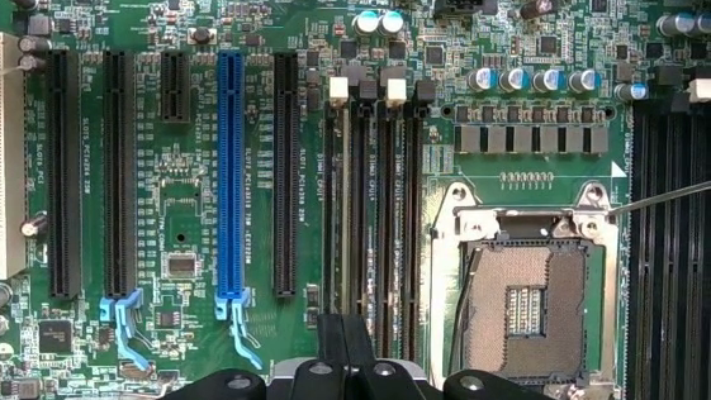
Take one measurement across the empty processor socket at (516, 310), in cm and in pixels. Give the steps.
Actual span ~ 4.9 cm
Edges: (467, 310), (583, 312)
Apparent span = sqrt((583 - 467)**2 + (312 - 310)**2) = 116 px
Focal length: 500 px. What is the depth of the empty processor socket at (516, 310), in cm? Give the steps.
Distance = focal length * actual span / apparent span = 500 * 4.9 / 116 = 21.1 cm
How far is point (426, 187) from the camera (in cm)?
19.7
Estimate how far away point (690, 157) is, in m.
0.20
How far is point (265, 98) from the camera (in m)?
0.19
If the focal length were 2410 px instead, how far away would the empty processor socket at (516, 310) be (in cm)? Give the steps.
Distance = focal length * actual span / apparent span = 2410 * 4.9 / 116 = 101.8 cm
